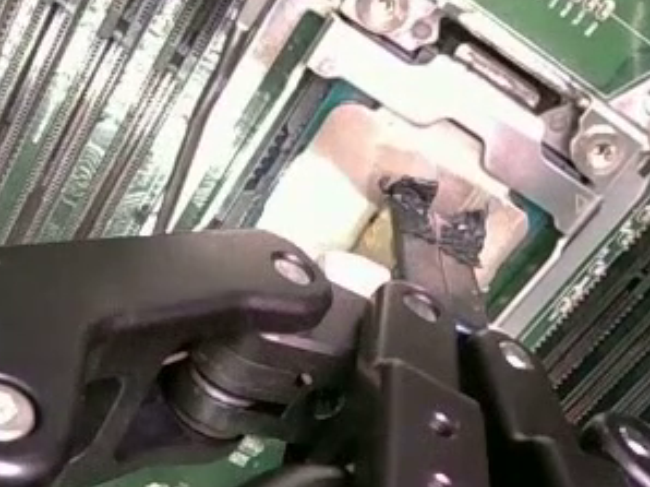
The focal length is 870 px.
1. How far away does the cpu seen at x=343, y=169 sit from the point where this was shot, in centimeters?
~15.4 centimeters
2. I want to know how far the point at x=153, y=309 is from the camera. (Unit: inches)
~3.6 inches
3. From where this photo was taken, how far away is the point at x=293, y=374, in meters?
~0.110 meters
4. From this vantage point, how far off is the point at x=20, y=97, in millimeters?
~152 millimeters
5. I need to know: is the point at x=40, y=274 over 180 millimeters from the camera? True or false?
false
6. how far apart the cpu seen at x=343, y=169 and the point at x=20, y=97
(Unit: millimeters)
~57 millimeters
